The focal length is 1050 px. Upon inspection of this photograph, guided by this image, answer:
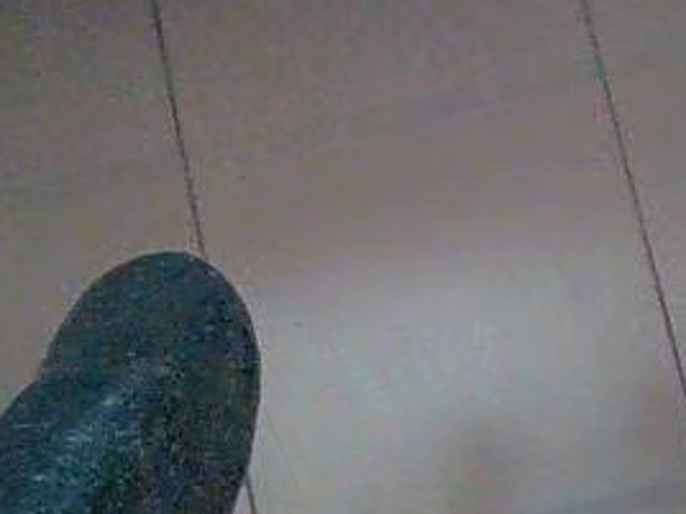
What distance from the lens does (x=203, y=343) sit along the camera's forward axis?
0.290ft

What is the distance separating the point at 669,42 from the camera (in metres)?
0.708

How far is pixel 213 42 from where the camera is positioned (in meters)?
0.753

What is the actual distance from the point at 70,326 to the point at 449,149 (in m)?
0.636

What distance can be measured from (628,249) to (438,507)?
21.4cm

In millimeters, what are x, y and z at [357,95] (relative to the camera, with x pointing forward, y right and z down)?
(730, 12, -112)

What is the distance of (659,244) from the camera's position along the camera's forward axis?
2.237 feet

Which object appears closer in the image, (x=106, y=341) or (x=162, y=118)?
(x=106, y=341)

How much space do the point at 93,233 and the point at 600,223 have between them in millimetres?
340

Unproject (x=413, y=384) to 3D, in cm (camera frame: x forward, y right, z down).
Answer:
(69.5, 4.9, 8.5)

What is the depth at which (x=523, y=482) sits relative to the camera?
0.673 m

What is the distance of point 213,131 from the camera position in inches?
29.31

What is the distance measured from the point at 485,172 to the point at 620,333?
0.144 meters

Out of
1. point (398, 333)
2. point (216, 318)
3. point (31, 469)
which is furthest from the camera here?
point (398, 333)

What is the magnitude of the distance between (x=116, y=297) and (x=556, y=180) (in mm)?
629

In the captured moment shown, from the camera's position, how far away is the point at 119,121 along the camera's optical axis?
737 mm

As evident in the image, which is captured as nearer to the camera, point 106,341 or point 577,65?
point 106,341

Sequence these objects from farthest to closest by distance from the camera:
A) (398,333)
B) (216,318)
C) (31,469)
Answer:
(398,333), (216,318), (31,469)

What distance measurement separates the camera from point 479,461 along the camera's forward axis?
0.681m

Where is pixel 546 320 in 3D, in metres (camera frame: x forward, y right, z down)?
(0.679, 0.136, 0.042)

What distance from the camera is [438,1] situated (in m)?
0.729
